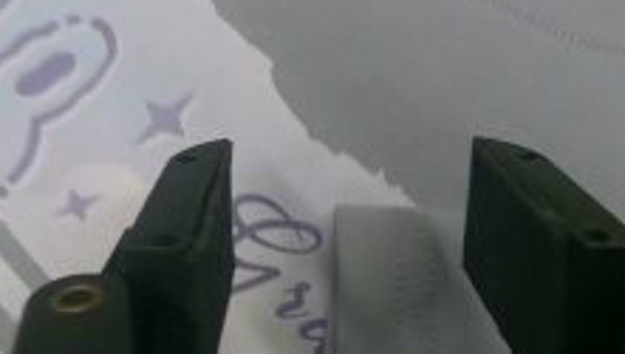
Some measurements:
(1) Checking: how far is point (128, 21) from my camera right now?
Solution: 13.8 cm
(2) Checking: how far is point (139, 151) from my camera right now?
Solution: 12.8 cm
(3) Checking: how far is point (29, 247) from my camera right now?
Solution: 12.1 cm
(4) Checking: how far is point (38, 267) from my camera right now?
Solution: 12.0 cm
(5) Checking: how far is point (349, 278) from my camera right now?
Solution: 12.2 cm
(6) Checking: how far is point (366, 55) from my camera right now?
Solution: 13.8 cm
